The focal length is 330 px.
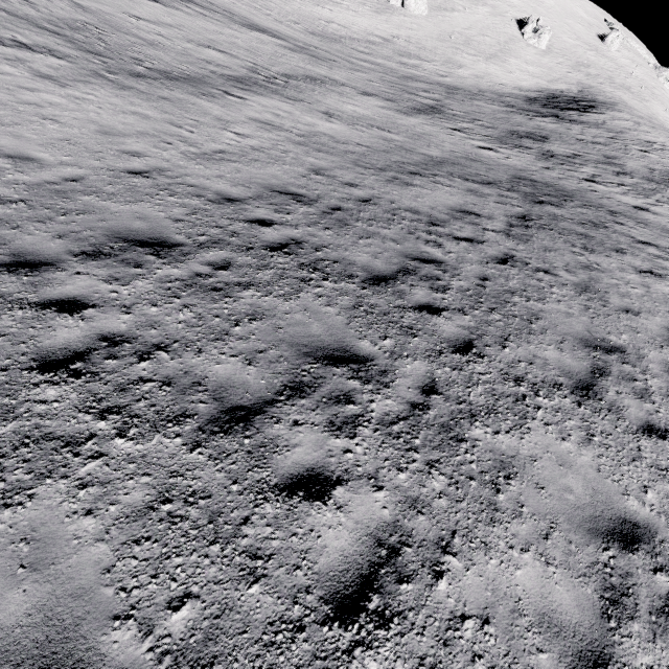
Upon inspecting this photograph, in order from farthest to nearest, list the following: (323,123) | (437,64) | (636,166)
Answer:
(437,64)
(636,166)
(323,123)

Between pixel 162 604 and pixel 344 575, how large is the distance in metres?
1.53

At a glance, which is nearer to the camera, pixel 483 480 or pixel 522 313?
pixel 483 480

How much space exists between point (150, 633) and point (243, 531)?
3.02 ft

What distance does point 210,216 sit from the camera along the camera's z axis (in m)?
7.17

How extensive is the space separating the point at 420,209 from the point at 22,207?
928 cm

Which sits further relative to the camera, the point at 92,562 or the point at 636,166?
the point at 636,166

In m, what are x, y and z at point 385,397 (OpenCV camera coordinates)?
(0.71, 0.88, 4.68)

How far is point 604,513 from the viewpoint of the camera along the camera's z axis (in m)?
4.17

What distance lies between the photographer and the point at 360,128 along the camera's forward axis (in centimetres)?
1546

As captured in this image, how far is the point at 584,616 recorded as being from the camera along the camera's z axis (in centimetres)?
330

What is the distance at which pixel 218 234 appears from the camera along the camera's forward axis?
674cm

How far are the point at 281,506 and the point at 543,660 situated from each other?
268 cm

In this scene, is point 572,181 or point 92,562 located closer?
point 92,562

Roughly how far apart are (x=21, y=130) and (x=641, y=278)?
16.8m

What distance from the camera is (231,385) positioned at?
14.0 feet

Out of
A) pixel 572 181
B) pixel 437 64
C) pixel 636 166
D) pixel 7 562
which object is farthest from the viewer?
pixel 437 64

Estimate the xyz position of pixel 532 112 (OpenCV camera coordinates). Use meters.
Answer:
(19.75, -22.14, 33.34)

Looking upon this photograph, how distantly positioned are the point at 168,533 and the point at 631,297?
37.7 feet

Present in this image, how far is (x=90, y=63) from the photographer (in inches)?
463

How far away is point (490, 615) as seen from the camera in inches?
123

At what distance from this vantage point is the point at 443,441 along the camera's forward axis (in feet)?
14.3

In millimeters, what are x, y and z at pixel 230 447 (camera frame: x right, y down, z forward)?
(-1151, 1256, 3703)
